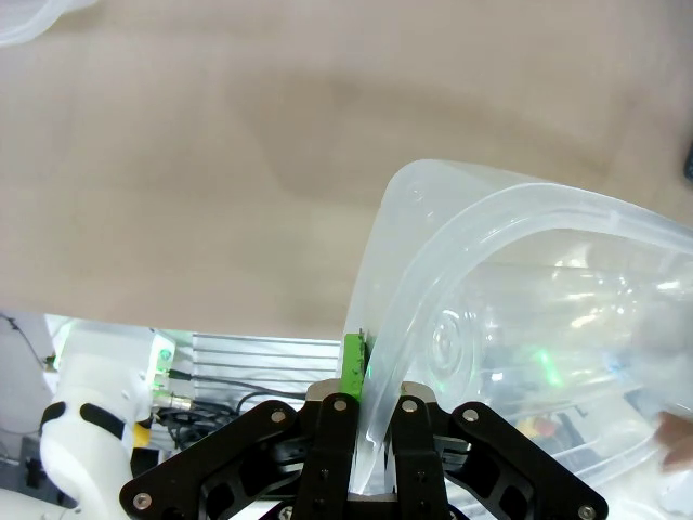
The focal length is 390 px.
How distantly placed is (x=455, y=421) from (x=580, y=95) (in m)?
0.328

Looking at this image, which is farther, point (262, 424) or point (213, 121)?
point (213, 121)

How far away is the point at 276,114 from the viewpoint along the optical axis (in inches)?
10.32

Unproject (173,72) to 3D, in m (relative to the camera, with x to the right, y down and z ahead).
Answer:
(-0.119, -0.133, 0.230)

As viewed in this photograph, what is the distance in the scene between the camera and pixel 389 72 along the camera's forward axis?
25.9 cm

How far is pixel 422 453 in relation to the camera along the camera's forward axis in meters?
0.089

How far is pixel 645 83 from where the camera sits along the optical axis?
0.950 feet

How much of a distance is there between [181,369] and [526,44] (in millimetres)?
575

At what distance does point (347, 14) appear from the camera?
0.231m

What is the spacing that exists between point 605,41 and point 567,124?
9.4 centimetres

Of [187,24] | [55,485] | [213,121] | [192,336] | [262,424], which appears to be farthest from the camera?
[192,336]

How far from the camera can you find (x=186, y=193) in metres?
0.281

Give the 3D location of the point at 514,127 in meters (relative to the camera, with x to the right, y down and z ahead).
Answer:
(0.143, -0.117, 0.299)

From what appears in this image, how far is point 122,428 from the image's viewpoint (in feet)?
1.207

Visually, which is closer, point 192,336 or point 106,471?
point 106,471

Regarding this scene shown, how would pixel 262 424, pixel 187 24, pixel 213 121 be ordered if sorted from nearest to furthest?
pixel 262 424
pixel 187 24
pixel 213 121

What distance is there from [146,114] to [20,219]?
0.517ft

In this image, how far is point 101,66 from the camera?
21.3cm

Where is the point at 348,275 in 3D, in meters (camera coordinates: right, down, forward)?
(0.002, 0.009, 0.353)

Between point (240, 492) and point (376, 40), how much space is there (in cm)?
27.2

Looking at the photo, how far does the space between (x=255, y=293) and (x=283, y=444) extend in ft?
0.835

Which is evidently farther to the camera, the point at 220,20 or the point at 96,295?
the point at 96,295

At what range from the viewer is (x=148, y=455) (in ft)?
2.163
